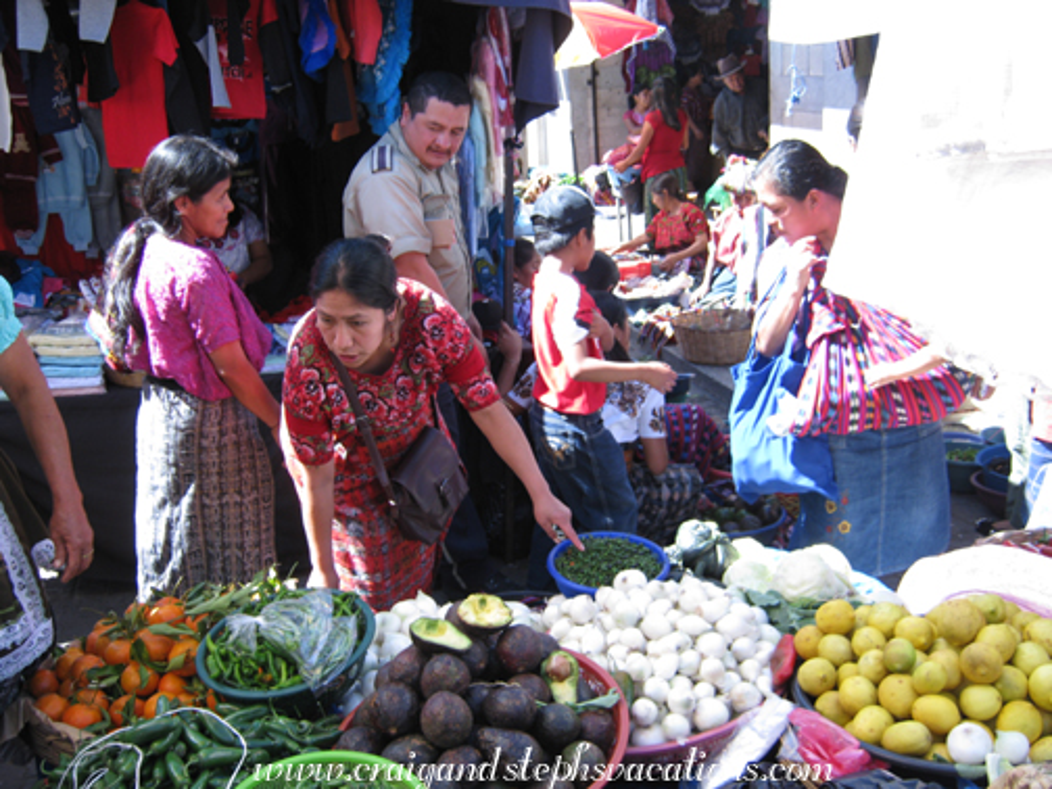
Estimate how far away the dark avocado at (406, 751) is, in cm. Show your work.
Opposite edges: (380, 753), (439, 753)
Actual size: about 10.6 cm
Size in pixels = 439 - 380 = 59 px
Focal length: about 780 px
Distance from the camera = focal length * actual size / size in pixels = 780 * 10.6 / 59 = 140.1 cm
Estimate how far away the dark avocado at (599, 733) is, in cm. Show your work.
Opposite edges: (602, 709), (602, 750)
Actual size: about 8.0 cm
Size in pixels = 750 - 709 = 41 px
Distance from the camera = focal length * actual size / size in pixels = 780 * 8.0 / 41 = 152.2 cm
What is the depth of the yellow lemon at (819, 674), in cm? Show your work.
Opposite edges: (796, 676), (837, 676)
Actual size: about 9.3 cm
Size in pixels = 837 - 796 = 41 px
Distance from the camera = focal length * actual size / size in pixels = 780 * 9.3 / 41 = 176.9 cm
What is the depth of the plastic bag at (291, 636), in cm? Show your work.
Opposite edges: (229, 636), (358, 636)
Actual size: about 29.1 cm
Size in pixels = 358 - 229 = 129 px
Distance from the camera = focal length * actual size / size in pixels = 780 * 29.1 / 129 = 176.0 cm
